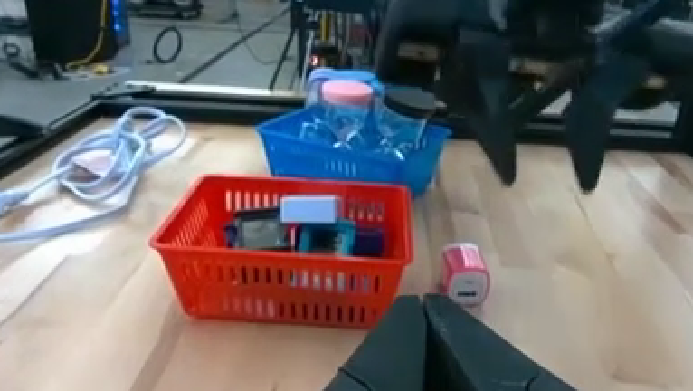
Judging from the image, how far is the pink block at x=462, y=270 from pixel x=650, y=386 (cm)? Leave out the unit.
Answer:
12.9
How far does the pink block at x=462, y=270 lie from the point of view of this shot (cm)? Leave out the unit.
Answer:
38.2
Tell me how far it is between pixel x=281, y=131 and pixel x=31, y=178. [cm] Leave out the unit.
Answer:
23.6
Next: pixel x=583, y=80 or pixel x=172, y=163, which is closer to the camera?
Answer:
pixel x=583, y=80
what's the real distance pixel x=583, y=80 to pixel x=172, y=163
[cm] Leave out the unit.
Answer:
41.3
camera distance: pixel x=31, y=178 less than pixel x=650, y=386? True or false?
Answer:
false
